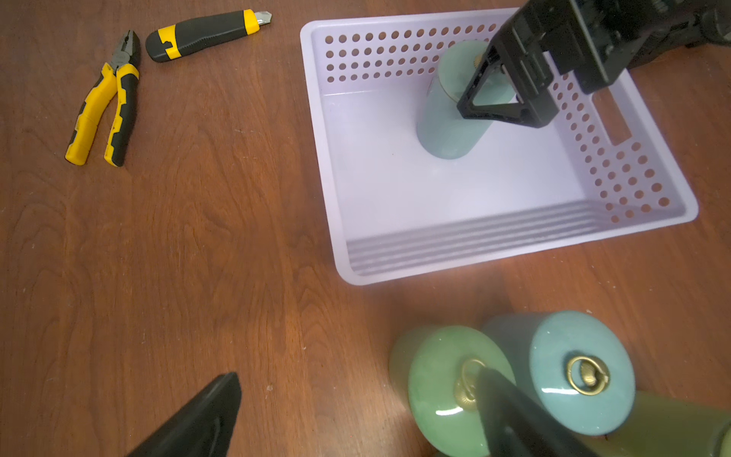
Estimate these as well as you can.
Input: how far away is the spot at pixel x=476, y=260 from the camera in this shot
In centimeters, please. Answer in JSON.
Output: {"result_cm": 20.9}
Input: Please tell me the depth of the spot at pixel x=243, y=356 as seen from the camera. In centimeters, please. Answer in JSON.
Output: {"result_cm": 25.0}
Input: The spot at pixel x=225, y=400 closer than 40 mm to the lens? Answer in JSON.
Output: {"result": false}
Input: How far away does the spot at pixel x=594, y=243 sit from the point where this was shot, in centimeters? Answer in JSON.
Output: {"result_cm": 31.3}
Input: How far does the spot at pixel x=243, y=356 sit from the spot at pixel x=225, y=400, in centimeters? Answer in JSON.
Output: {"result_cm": 19.1}
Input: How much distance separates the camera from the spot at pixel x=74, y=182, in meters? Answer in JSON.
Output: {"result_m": 0.284}
